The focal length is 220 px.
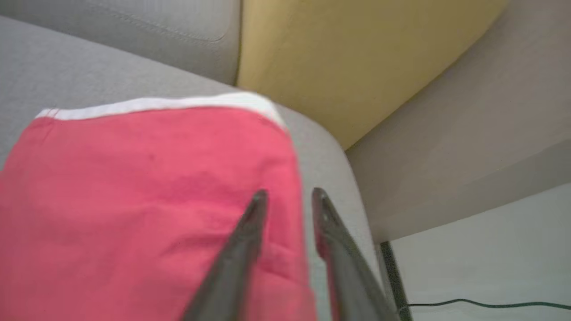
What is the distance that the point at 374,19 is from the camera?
0.911 feet

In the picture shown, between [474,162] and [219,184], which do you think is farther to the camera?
[474,162]

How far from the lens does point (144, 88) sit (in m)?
0.25

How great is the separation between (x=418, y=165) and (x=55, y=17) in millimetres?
624

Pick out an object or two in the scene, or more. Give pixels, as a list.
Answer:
- dark cable (482,305)

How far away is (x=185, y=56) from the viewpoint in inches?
14.03

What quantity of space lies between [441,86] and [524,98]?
12.7cm

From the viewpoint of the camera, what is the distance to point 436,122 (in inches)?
15.99

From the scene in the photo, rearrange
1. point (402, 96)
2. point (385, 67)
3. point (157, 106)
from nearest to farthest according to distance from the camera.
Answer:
point (157, 106) → point (385, 67) → point (402, 96)

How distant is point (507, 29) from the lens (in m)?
0.32

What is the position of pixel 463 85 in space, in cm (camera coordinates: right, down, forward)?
(30.6, -16.1, 37.0)

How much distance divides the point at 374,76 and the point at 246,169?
10.36 inches

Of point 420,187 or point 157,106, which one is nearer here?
point 157,106

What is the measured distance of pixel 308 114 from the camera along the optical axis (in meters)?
0.40

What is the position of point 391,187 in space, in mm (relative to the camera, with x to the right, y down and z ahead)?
(235, 19, 489)

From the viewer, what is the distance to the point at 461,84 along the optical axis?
0.37 m

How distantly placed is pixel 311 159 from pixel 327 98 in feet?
0.44

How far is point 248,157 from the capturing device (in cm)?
24.7
